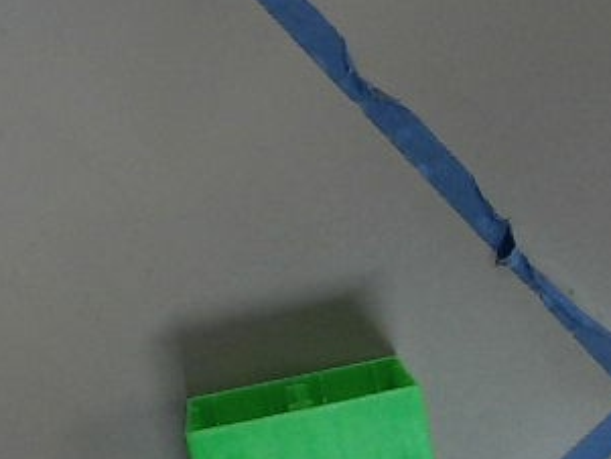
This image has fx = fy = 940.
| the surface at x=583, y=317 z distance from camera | 28 cm |
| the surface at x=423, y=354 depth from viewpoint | 27 cm |
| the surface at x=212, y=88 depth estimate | 26 cm |
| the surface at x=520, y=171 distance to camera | 27 cm |
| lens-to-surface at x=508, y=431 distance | 28 cm |
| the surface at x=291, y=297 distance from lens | 27 cm |
